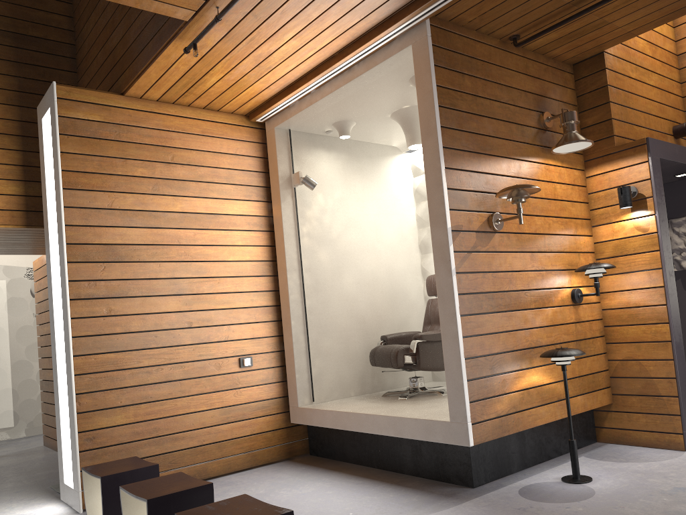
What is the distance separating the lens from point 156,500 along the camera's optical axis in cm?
285

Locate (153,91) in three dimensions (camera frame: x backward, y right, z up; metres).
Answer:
(-4.60, -1.47, 1.51)

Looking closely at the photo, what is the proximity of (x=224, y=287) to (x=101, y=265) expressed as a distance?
1004mm

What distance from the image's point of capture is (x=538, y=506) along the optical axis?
11.1 feet

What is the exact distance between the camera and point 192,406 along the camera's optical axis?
470cm

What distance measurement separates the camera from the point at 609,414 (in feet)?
15.5

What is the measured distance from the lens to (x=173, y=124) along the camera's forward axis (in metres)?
4.85

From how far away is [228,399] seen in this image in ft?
16.1

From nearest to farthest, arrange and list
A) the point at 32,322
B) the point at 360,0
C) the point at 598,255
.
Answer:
the point at 360,0
the point at 598,255
the point at 32,322

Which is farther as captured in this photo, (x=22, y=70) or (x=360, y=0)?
(x=22, y=70)

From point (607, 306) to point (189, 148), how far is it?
3.61 meters

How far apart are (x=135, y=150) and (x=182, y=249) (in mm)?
845

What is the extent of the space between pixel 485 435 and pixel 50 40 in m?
5.13

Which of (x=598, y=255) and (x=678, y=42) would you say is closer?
(x=598, y=255)

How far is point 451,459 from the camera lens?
157 inches

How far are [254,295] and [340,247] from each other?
0.96 m

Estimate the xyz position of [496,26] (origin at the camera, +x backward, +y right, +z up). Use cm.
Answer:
(-406, 105, 178)

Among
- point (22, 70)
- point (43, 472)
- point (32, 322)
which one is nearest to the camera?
point (22, 70)

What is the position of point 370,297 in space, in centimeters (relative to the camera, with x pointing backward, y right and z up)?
(-572, 26, -10)

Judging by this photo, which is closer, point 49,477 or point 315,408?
point 315,408

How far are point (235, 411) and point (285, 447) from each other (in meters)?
0.60

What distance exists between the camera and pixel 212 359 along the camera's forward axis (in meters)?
4.87

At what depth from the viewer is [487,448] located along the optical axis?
13.0 ft
